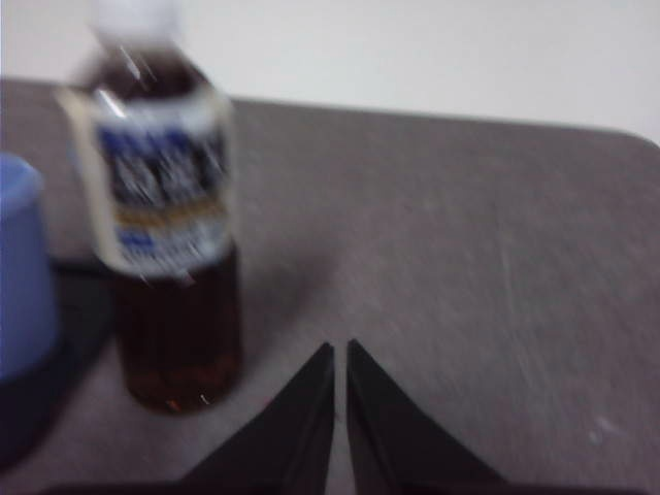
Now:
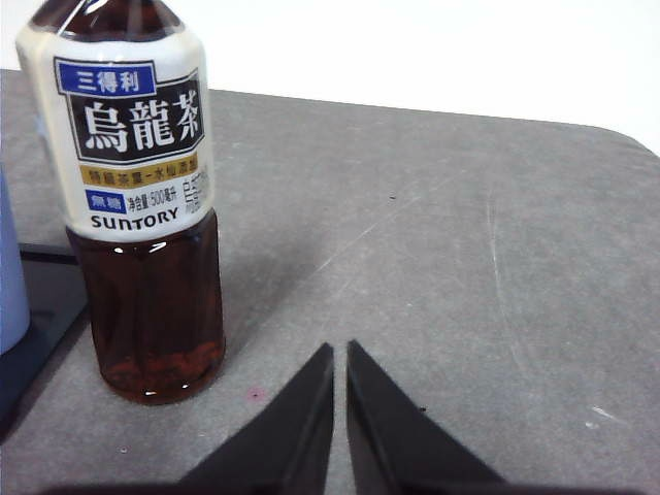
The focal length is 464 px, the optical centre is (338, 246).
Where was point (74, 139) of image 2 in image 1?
[108, 187]
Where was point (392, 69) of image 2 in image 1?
[407, 74]
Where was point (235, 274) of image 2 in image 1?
[253, 288]
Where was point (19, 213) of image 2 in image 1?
[51, 228]
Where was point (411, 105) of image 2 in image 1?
[427, 109]
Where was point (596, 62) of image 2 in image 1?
[614, 64]
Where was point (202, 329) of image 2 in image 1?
[222, 346]
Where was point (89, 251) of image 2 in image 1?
[119, 279]
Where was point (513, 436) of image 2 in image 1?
[517, 449]
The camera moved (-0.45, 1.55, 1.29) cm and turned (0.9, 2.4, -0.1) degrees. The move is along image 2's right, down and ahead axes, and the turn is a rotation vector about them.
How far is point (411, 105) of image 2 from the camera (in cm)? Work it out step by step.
In image 1: (427, 109)
Lens distortion: small
Corrected for the turn = (427, 109) rotated by (-0.9, -2.4, 0.1) degrees = (407, 118)
Disparity in y = 118 - 105 = 13 px
Pixels from centre = 118 - 246 = -128 px
Depth = (focal length · move down - pixels from centre · move ahead) / disparity = (464 · 1.55 - (-128) · 1.29) / 13 = (719.2 - (-165.12)) / 13 = 884.32 / 13 = 68.0 cm
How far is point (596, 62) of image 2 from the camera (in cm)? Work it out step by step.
In image 1: (614, 64)
Lens distortion: small
Corrected for the turn = (614, 64) rotated by (-0.9, -2.4, 0.1) degrees = (587, 77)
Disparity in y = 77 - 62 = 15 px
Pixels from centre = 77 - 246 = -169 px
Depth = (focal length · move down - pixels from centre · move ahead) / disparity = (464 · 1.55 - (-169) · 1.29) / 15 = (719.2 - (-218.01)) / 15 = 937.21 / 15 = 62.5 cm
